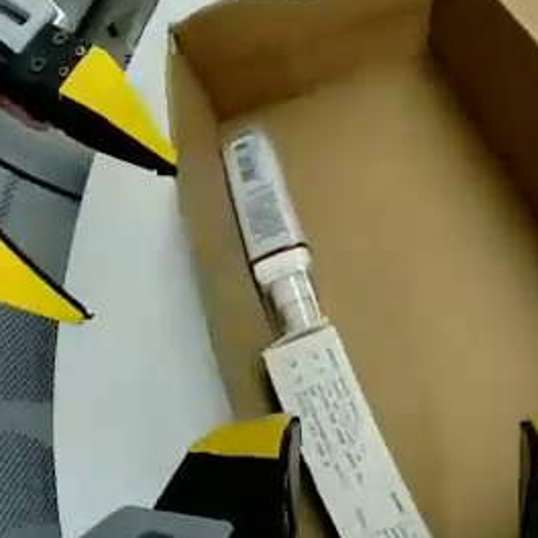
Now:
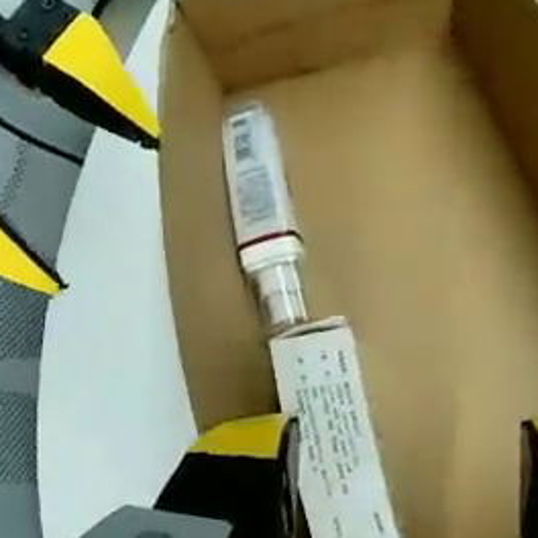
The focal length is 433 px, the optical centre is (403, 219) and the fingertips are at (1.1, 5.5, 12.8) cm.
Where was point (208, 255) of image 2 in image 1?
[225, 266]
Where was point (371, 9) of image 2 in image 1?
[356, 32]
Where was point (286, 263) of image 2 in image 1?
[299, 274]
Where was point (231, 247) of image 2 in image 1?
[245, 263]
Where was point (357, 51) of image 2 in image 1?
[345, 73]
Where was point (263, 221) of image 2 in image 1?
[274, 236]
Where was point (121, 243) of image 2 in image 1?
[129, 270]
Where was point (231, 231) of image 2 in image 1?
[243, 248]
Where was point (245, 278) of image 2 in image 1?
[260, 291]
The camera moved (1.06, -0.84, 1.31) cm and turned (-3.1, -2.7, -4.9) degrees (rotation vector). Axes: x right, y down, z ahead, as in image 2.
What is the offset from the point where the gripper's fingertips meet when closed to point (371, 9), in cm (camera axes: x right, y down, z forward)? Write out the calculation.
Same point in image 1: (356, 32)
Lens distortion: noticeable, but triangulation still works here
Without the rotation = (356, 32) rotated by (3.1, 2.7, 4.9) degrees = (393, 2)
Parallax in x = 393 - 371 = 22 px
Pixels from centre = 393 - 403 = -10 px
Depth = (focal length · move right - pixels from centre · move ahead) / parallax = (433 · 1.06 - (-10) · 1.31) / 22 = (458.98 - (-13.1)) / 22 = 472.08 / 22 = 21.5 cm
Right of the camera ≈ -1.7 cm
Down from the camera ≈ -11.4 cm
Offset = (right, down, depth) - fingertips = (-1.7, -11.4, 21.5) - (1.1, 5.5, 12.8) = (-2.8, -16.9, 8.7) cm
Between the fingers? no
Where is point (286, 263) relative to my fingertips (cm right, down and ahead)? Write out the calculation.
Same point in image 1: (299, 274)
Lens distortion: small
Without the rotation = (299, 274) rotated by (3.1, 2.7, 4.9) degrees = (318, 242)
Parallax in x = 318 - 286 = 32 px
Pixels from centre = 318 - 403 = -85 px
Depth = (focal length · move right - pixels from centre · move ahead) / parallax = (433 · 1.06 - (-85) · 1.31) / 32 = (458.98 - (-111.35)) / 32 = 570.33 / 32 = 17.8 cm
Right of the camera ≈ -5.0 cm
Down from the camera ≈ 1.9 cm
Offset = (right, down, depth) - fingertips = (-5.0, 1.9, 17.8) - (1.1, 5.5, 12.8) = (-6.1, -3.6, 5.0) cm
Between the fingers? no
